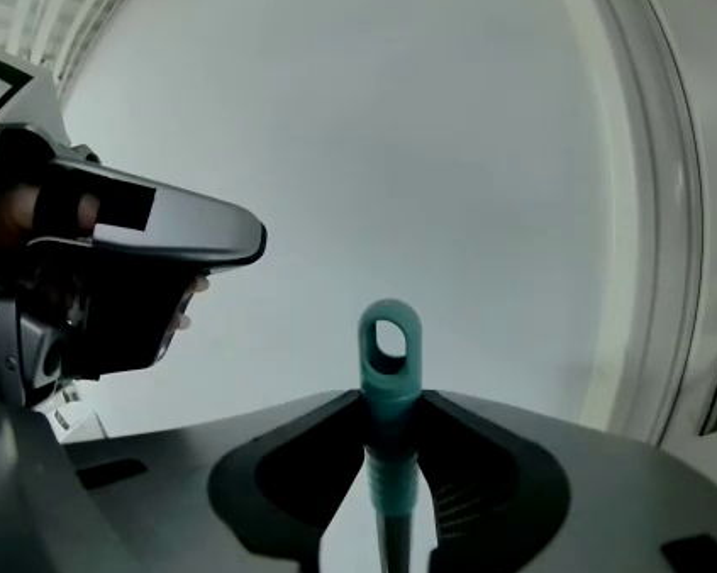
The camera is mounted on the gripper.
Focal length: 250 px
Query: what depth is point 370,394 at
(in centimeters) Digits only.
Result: 10.4
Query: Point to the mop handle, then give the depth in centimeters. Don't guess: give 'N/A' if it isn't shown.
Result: 390,389, 10.2 cm
